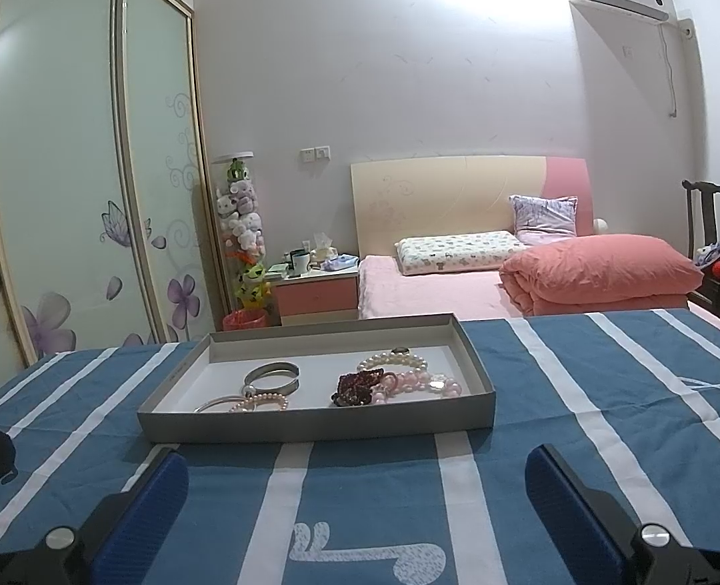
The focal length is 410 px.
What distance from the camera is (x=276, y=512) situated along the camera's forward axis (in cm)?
24.7

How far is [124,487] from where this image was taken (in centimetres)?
27.1

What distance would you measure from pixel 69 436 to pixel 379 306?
4.258ft

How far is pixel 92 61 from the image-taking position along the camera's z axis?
1184mm

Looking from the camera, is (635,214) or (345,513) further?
(635,214)

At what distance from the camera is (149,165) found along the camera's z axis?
166.4cm

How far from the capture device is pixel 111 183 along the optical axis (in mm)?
1391

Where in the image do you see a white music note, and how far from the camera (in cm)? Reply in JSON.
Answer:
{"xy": [370, 553], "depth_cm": 20.7}

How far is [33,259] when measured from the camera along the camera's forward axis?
3.094 feet

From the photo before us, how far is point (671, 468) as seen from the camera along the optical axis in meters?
0.222

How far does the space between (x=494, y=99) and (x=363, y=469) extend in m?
2.433

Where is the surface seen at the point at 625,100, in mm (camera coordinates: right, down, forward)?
(1769, -1352, 2114)

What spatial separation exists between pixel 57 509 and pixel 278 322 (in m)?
2.051

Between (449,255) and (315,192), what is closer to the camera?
(449,255)

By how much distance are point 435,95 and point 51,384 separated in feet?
7.630

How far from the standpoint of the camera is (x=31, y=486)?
0.260 meters

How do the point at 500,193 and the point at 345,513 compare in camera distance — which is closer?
the point at 345,513

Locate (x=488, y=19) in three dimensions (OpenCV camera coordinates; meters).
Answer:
(0.781, -1.715, 2.039)
